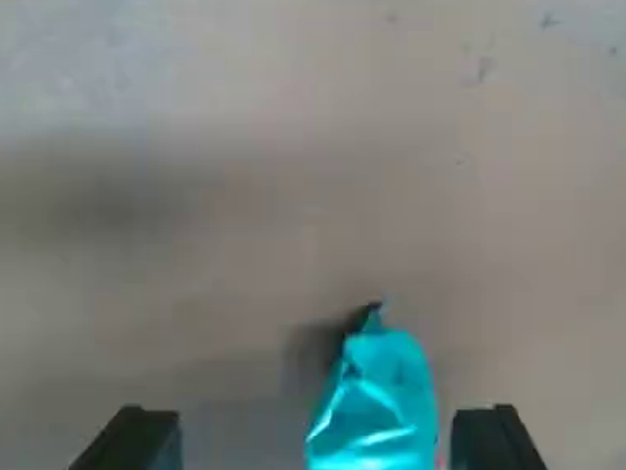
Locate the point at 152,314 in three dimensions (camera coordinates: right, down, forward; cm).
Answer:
(-4.9, 2.4, 19.8)

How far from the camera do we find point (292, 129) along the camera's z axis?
0.660 feet

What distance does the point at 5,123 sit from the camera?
178 mm

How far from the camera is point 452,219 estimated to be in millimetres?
223

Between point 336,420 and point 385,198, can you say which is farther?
point 385,198

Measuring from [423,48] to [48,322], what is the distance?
0.478ft

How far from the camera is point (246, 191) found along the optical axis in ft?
0.66

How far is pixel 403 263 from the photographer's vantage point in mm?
220

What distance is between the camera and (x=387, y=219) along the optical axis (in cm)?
21.6

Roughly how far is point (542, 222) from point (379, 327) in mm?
79

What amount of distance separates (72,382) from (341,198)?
0.10 m

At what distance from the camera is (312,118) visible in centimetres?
20.2

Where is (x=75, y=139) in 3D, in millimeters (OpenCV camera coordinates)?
(-67, -27, 184)

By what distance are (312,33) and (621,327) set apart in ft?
0.57

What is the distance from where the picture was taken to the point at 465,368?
0.23 metres

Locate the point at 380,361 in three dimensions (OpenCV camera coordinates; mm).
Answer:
(20, 37, 186)

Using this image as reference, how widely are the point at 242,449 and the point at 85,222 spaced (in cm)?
9.0

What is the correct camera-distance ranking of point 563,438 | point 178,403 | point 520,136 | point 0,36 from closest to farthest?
point 0,36
point 178,403
point 520,136
point 563,438

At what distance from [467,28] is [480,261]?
8.3cm

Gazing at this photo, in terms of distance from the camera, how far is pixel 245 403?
21.1 cm

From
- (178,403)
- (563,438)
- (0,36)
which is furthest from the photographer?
(563,438)

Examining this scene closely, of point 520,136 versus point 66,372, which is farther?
point 520,136

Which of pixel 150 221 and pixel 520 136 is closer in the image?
pixel 150 221
